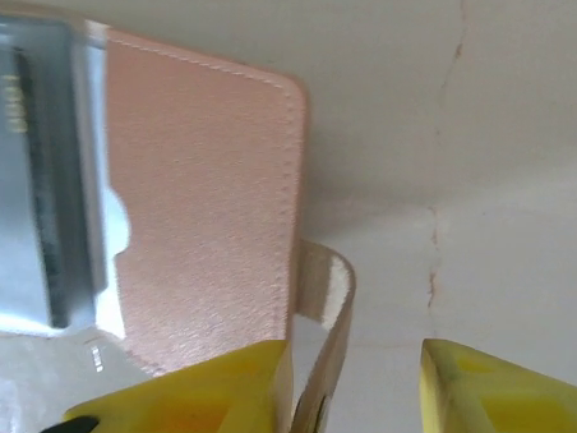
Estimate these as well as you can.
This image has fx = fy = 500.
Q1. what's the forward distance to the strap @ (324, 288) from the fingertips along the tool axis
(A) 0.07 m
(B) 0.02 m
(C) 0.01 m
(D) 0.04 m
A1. D

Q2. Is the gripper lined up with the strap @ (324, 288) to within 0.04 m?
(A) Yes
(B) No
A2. A

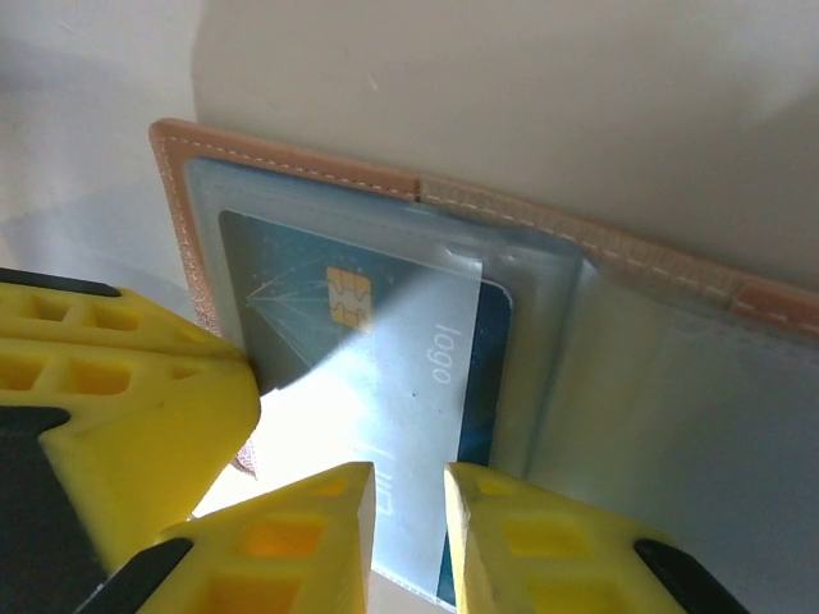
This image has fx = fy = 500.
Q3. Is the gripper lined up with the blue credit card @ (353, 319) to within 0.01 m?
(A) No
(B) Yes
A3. A

